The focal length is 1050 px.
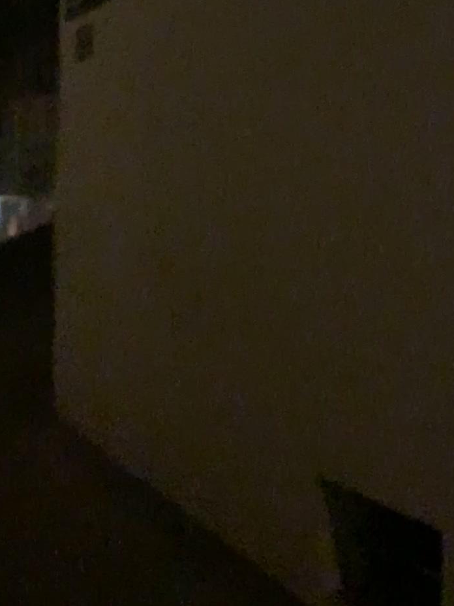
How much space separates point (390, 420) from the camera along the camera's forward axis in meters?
3.04

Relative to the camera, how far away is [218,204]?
13.1 feet

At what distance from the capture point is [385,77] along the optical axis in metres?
2.99

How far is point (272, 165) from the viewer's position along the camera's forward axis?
3.62m

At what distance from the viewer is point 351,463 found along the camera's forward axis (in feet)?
10.7

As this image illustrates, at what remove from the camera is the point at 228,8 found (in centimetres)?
392

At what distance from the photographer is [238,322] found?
389 cm

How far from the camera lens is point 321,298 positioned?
3.36 meters
